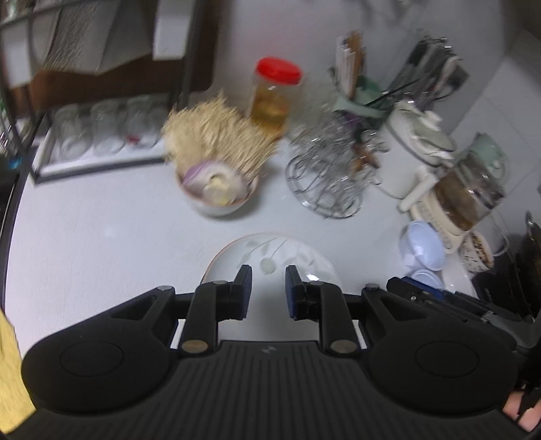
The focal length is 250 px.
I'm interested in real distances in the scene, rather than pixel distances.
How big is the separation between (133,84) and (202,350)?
0.44m

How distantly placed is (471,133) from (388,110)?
27.41 inches

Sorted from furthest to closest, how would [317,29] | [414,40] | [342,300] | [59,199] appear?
1. [414,40]
2. [317,29]
3. [59,199]
4. [342,300]

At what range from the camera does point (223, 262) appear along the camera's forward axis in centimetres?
31.1

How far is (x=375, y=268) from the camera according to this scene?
431 mm

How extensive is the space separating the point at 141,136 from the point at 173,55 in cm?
17.9

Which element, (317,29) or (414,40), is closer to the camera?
(317,29)

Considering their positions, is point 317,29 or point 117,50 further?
point 317,29

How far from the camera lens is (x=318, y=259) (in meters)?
0.34

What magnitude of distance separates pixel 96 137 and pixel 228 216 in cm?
29.6

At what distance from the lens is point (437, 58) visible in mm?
447

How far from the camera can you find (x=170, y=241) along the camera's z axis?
34.4cm

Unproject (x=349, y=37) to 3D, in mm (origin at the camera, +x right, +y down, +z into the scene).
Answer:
(159, -349, 397)

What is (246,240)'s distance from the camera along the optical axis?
12.73 inches

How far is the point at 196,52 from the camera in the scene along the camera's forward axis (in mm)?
355

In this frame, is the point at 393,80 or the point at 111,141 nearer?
the point at 111,141

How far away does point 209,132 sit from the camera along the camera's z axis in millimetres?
338

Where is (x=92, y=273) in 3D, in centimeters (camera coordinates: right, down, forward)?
(-24.0, 8.4, 27.4)

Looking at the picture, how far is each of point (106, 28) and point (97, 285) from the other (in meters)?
0.33

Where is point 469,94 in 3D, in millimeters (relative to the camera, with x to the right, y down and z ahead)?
(850, -499, 731)

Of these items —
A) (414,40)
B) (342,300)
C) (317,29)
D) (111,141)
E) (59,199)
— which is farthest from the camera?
(414,40)

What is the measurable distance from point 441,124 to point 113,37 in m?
1.14

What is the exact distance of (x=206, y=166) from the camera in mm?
314
